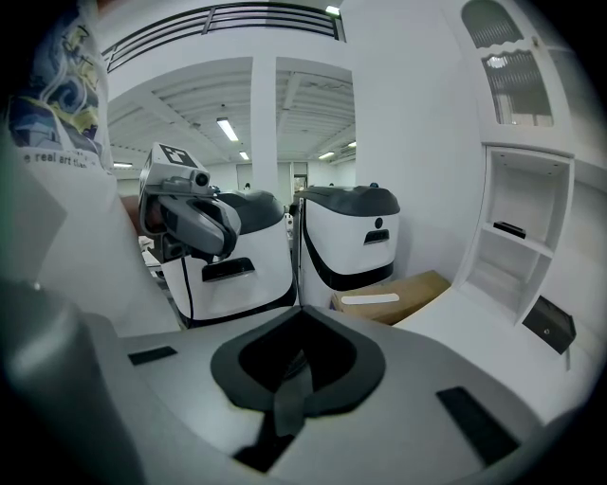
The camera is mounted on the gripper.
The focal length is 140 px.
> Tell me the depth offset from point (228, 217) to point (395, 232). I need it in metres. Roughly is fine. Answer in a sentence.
Point (395, 232) sits 0.53 meters further back.
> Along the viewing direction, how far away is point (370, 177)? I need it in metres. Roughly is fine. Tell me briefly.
About 1.07 meters from the camera.
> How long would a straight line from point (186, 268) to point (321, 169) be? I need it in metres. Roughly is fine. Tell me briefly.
~5.19 meters
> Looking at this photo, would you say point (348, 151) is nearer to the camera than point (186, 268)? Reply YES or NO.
NO
